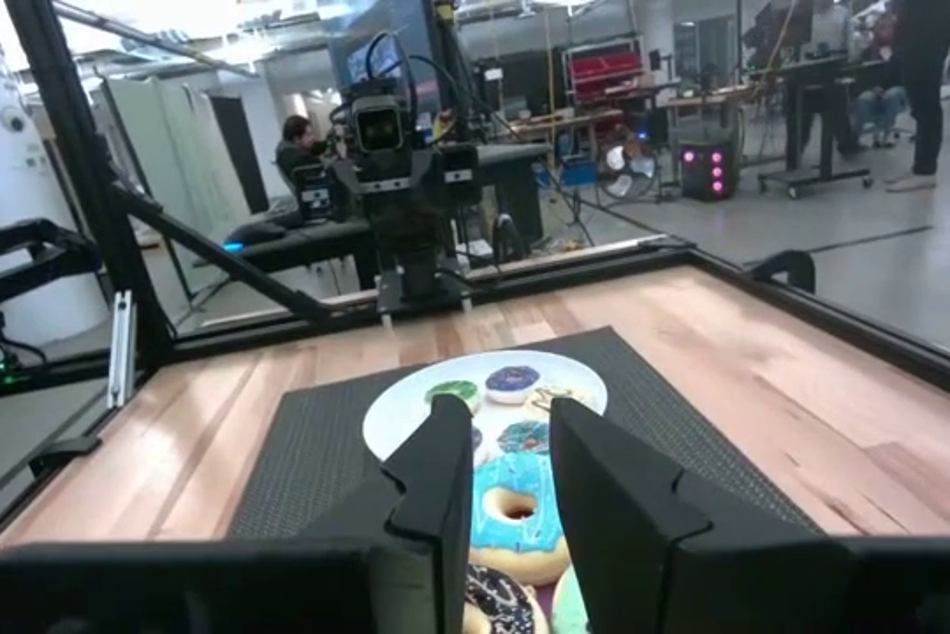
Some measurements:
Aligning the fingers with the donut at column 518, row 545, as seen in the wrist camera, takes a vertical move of 16 centimetres down.
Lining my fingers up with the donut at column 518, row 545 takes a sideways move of 2 centimetres right.
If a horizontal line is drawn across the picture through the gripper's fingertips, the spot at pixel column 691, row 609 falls below it.
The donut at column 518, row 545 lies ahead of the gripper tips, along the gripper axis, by 14 centimetres.
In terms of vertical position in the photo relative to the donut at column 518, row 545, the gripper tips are further up.
